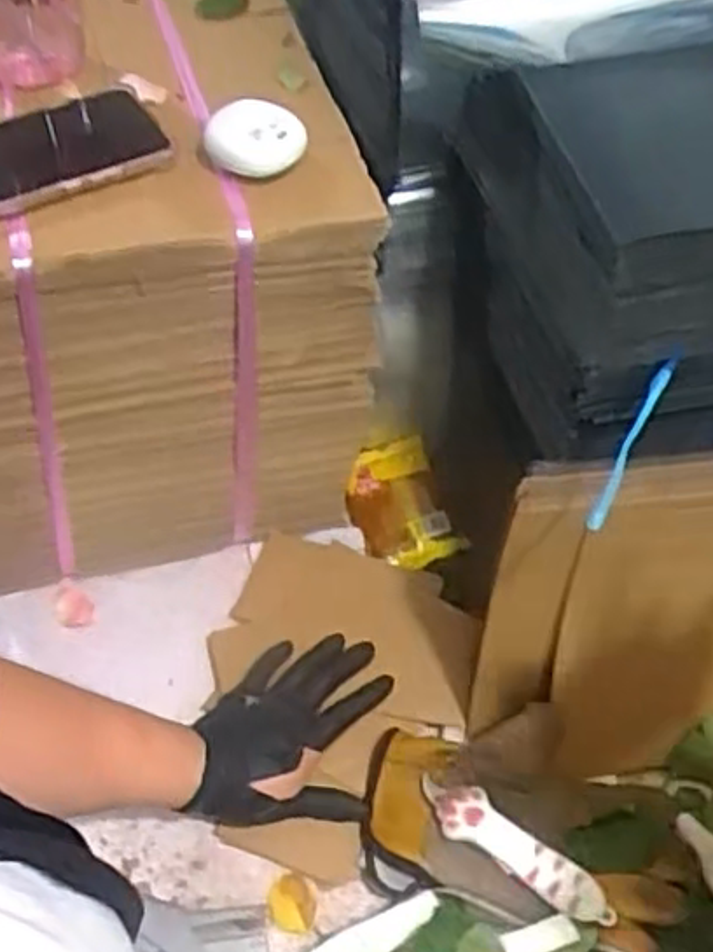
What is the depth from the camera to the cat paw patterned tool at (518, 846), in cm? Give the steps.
Opposite edges: (423, 787), (616, 914)
True size across the line of sight ≈ 14.2 cm
Size in the image = √((616 - 423)² + (914 - 787)²) = 231 px
Focal length ≈ 1030 px
Depth = focal length × true size / size in the image = 1030 × 14.2 / 231 = 63.3 cm
